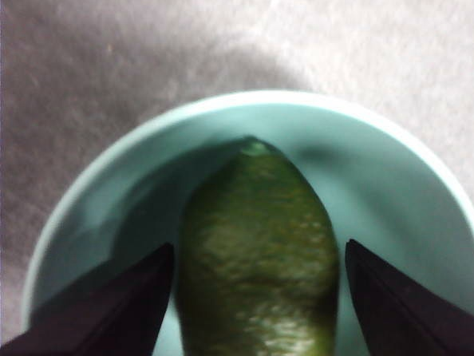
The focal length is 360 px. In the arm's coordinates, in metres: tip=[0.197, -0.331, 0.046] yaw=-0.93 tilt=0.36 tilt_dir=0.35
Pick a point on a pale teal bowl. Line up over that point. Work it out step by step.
Pale teal bowl: pixel (399, 197)
Where the gripper would land: (264, 252)
Offset right in the image ≈ 0.042 m
Offset up in the image ≈ 0.019 m
Image right, in the arm's axes = (cos(yaw), sin(yaw)) = (cos(-0.93), sin(-0.93)) = (0.598, -0.802)
Image up, in the arm's axes = (-sin(yaw), cos(yaw)) = (0.802, 0.598)
Move = offset right × image right + offset up × image up = 0.042 × (0.598, -0.802) + 0.019 × (0.802, 0.598) = (0.040, -0.022) m
Goal = tip + move = (0.197, -0.331) + (0.040, -0.022) = (0.237, -0.353) m
Length of the move = √(0.040² + (-0.022)²) = 0.046 m
Lined up before the move (within 0.02 m)? 0.046 ≥ 0.02, so no
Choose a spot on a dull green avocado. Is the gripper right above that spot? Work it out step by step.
Dull green avocado: pixel (255, 252)
Where the gripper would land: (264, 252)
Offset right in the image ≈ -0.005 m
Offset up in the image ≈ 0.006 m
Image right, in the arm's axes = (cos(yaw), sin(yaw)) = (cos(-0.93), sin(-0.93)) = (0.598, -0.802)
Image up, in the arm's axes = (-sin(yaw), cos(yaw)) = (0.802, 0.598)
Move = offset right × image right + offset up × image up = -0.005 × (0.598, -0.802) + 0.006 × (0.802, 0.598) = (0.002, 0.008) m
Goal = tip + move = (0.197, -0.331) + (0.002, 0.008) = (0.199, -0.323) m
Length of the move = √(0.002² + 0.008²) = 0.008 m
Lined up (within 0.02 m)? 0.008 < 0.02, so yes
